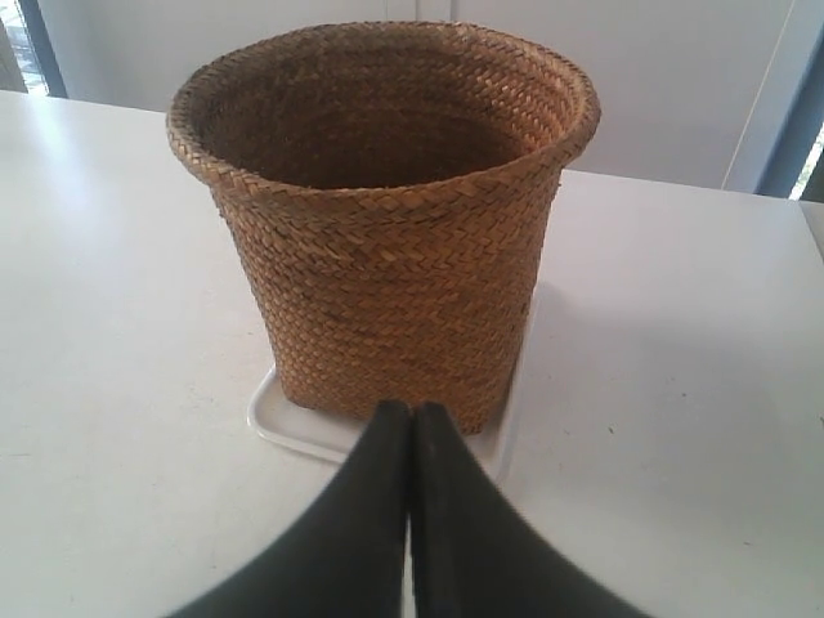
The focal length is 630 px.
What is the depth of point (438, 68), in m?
0.49
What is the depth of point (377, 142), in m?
0.54
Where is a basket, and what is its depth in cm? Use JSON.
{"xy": [381, 161], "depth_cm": 54.6}
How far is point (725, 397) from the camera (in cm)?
50.6
